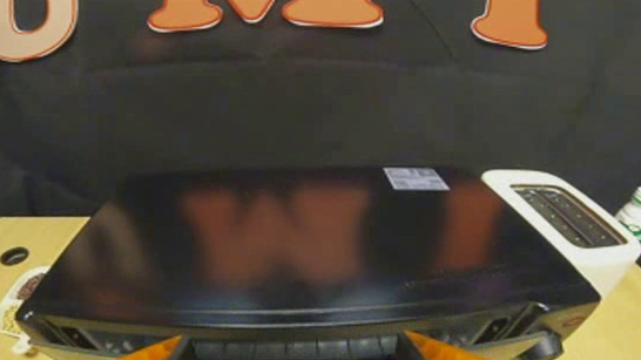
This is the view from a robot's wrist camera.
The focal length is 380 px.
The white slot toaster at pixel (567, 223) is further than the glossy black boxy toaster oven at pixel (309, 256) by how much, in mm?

It's 129 mm deeper.

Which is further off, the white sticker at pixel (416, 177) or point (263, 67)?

My answer is point (263, 67).

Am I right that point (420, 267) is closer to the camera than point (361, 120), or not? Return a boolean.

true

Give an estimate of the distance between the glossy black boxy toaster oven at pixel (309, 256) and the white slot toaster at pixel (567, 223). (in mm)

324 mm

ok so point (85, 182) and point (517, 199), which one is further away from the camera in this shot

That's point (85, 182).

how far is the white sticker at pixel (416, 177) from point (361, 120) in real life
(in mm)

Looks like 291 mm.

